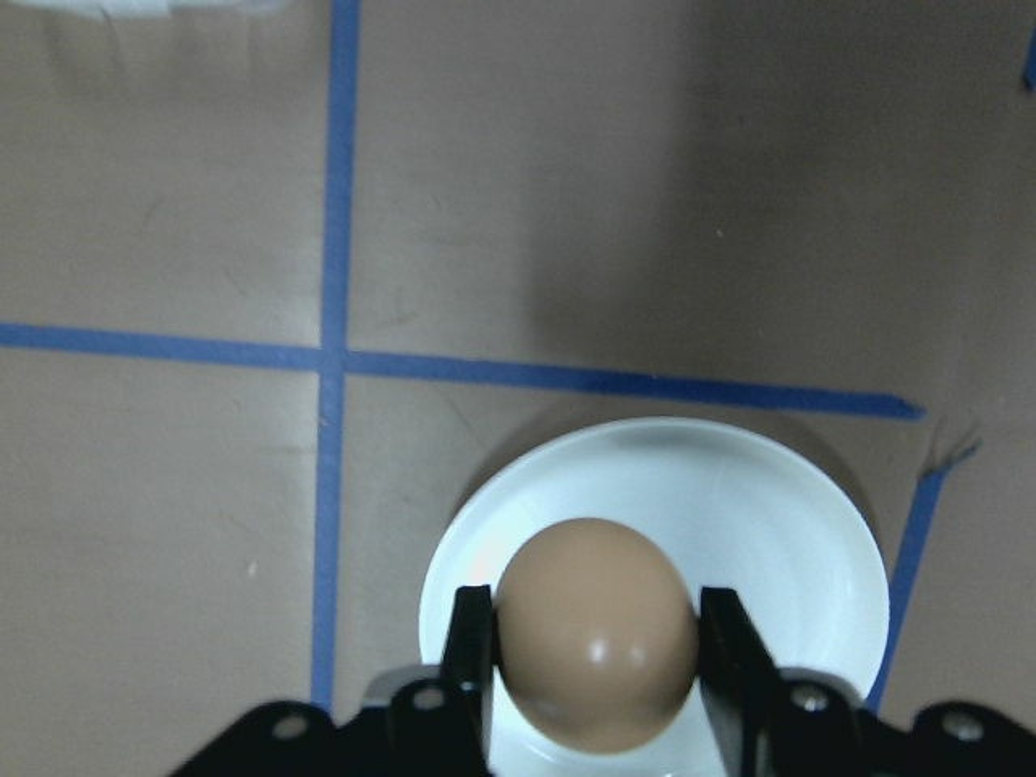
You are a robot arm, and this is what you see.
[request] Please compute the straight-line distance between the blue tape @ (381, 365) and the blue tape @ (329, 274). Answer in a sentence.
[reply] I get 0.039 m.
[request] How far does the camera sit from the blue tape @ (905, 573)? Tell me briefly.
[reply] Approximately 0.303 m.
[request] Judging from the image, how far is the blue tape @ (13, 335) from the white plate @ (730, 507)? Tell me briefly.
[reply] Roughly 0.283 m.
